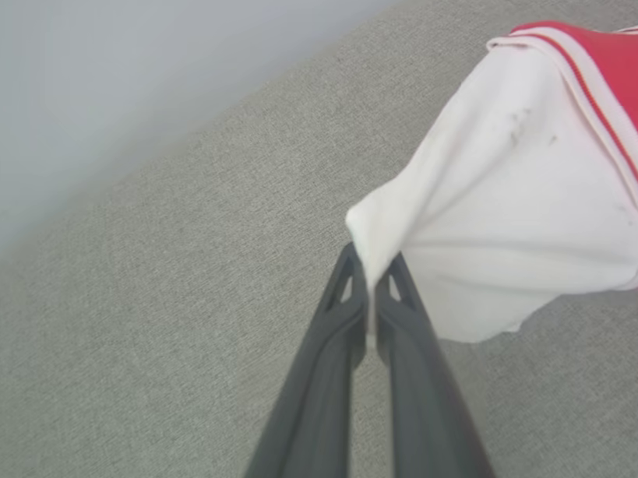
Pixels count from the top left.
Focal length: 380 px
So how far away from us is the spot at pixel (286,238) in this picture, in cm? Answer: 24.7 centimetres.
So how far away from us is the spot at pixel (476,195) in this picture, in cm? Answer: 11.3 centimetres.
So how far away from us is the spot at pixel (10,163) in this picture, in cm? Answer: 44.9 centimetres.
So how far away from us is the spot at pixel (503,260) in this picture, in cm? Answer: 11.5 centimetres.
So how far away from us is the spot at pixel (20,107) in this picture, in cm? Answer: 40.6 centimetres.
